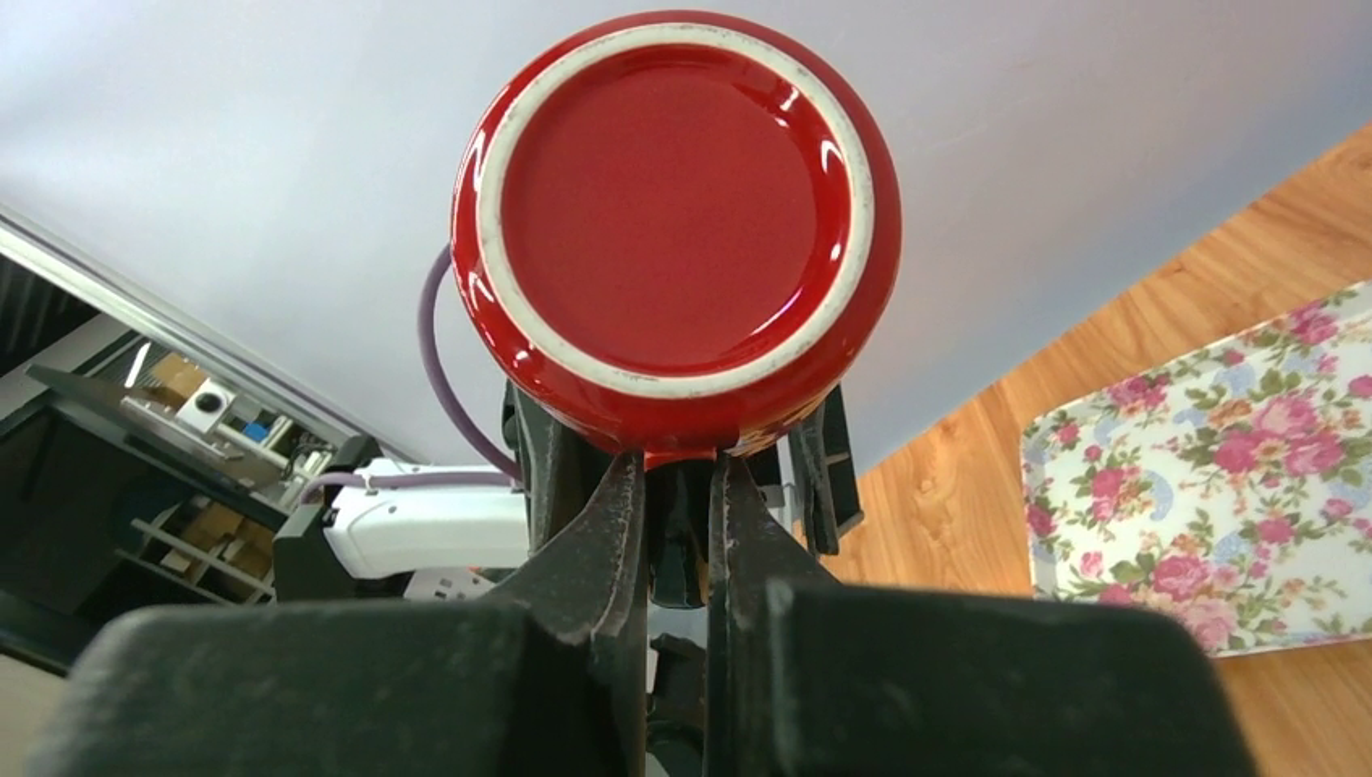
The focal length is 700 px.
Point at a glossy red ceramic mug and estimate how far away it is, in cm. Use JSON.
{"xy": [678, 195], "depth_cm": 12.2}
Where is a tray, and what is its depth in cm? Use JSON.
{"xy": [1198, 470], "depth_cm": 44.2}
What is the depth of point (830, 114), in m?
0.121
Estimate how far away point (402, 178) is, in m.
0.642
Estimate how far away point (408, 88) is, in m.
0.592
